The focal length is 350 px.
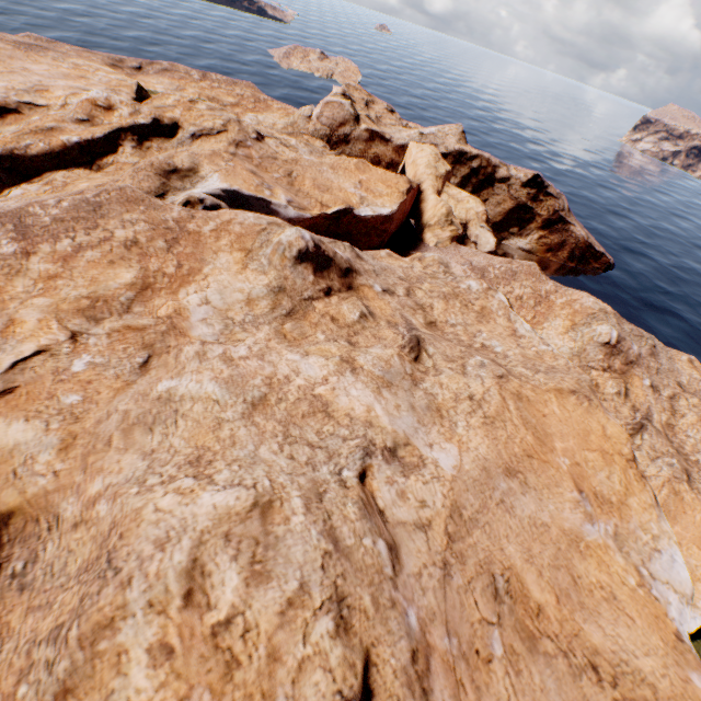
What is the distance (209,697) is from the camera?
25.7 feet

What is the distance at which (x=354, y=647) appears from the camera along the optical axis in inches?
359

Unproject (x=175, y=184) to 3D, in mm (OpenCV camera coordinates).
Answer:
(-12235, -11621, 24547)

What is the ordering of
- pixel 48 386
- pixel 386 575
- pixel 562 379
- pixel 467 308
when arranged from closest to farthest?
1. pixel 386 575
2. pixel 48 386
3. pixel 562 379
4. pixel 467 308

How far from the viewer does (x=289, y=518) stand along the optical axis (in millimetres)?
10500

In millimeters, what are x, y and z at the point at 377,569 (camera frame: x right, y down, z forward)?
(805, 6556, 10516)

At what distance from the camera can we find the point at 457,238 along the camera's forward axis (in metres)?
39.8

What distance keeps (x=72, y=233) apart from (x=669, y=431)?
43.0m

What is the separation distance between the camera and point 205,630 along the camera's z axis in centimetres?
843

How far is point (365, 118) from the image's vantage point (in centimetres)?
5181

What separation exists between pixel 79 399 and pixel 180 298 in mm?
6778

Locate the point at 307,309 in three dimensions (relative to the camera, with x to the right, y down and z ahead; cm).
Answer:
(-250, -237, 2027)

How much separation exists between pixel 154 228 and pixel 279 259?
7.34 metres

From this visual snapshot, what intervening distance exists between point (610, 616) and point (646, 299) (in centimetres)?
5920

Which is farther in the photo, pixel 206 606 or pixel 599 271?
pixel 599 271

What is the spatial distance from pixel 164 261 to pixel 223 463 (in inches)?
513

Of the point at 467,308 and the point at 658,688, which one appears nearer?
the point at 658,688

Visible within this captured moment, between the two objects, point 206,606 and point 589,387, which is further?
point 589,387

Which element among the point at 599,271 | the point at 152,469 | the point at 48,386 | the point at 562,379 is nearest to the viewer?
the point at 152,469

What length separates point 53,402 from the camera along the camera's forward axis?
13.4 meters

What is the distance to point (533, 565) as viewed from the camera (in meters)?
13.0

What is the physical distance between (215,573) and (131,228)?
18610 millimetres

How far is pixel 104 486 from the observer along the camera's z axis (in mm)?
11117
